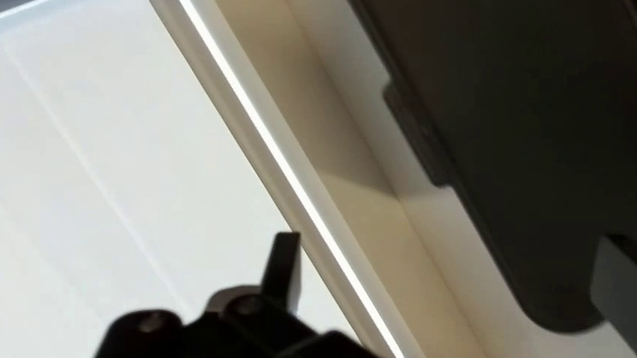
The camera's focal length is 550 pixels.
Depth of point (165, 225) from the viewer?
79.8 centimeters

Roughly how far is point (210, 199) from point (28, 230) in the actual scene?
24.0 centimeters

Which would the camera see as farther away: point (79, 103) or point (299, 195)?
point (299, 195)

Depth estimate for point (28, 230), please.
72.3 centimeters

